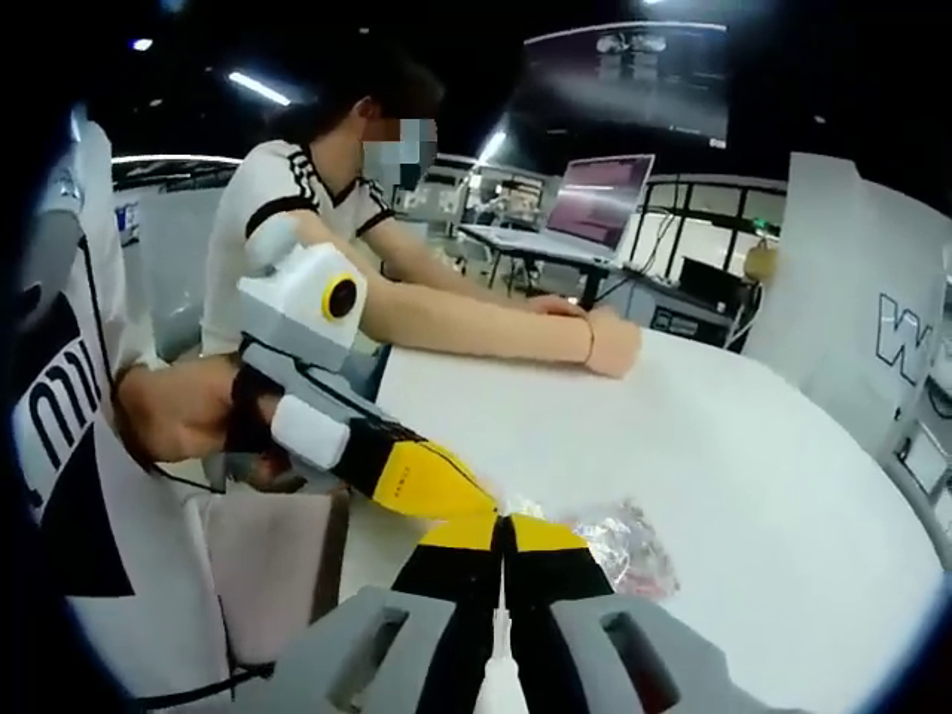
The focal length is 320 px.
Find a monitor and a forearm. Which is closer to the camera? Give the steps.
Monitor: pixel (600, 192), depth ≈ 59.1 cm
Forearm: pixel (414, 316), depth ≈ 32.2 cm
Compare the depths: 32.2 < 59.1
Closer to the camera: forearm
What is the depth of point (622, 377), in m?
0.402
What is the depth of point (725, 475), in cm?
24.3
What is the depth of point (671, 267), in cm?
369.1
